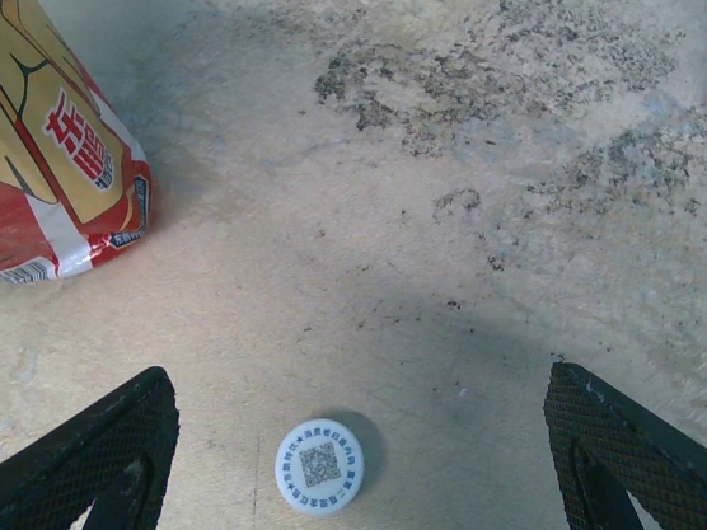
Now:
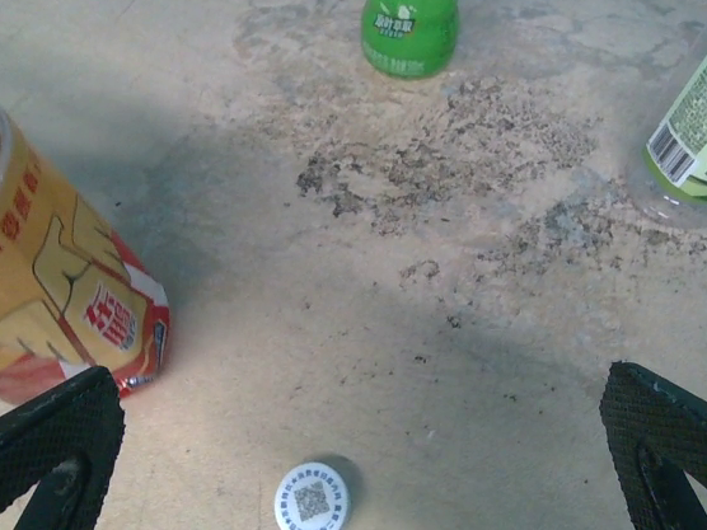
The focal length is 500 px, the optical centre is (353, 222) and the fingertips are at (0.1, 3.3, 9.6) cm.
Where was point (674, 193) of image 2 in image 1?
out of view
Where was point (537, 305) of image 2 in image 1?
[595, 250]
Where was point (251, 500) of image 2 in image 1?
[247, 455]
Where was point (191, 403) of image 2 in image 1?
[179, 340]
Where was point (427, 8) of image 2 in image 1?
out of view
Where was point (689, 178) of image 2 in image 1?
out of view
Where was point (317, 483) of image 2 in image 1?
[327, 444]
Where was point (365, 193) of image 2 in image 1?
[396, 105]
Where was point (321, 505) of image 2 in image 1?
[331, 470]
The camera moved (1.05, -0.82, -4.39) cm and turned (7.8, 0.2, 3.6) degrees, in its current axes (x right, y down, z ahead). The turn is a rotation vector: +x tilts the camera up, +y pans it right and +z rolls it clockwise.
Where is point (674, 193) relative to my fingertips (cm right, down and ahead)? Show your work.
In image 1: out of view, so can't triangulate
Depth: about 25.4 cm
Right of the camera: about 16.5 cm
Down from the camera: about -1.5 cm
From the fingertips = (right, down, depth) - fingertips = (16.5, -1.5, 25.4) - (0.1, 3.3, 9.6) = (16.4, -4.8, 15.8) cm
Between the fingers? no
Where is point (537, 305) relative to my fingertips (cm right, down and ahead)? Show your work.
In image 1: (595, 250)
Lens distortion: small
Without the rotation = (595, 250) rotated by (-7.8, -0.2, -3.6) degrees = (600, 304)
Disparity in x = 600 - 537 = 63 px
Pixels from centre = 600 - 353 = 247 px
Depth = (focal length * move right - pixels from centre * move ahead) / disparity = (500 * 1.05 - 247 * (-4.39)) / 63 = (525 - (-1084.33)) / 63 = 1609.33 / 63 = 25.5 cm
Right of the camera = (x - centre x) * depth / focal length = (537 - 353) * 25.5 / 500 = 9.4 cm
Down from the camera = (y - centre y) * depth / focal length = (305 - 222) * 25.5 / 500 = 4.2 cm
From the fingertips = (right, down, depth) - fingertips = (9.4, 4.2, 25.5) - (0.1, 3.3, 9.6) = (9.3, 0.9, 15.9) cm
Between the fingers? no
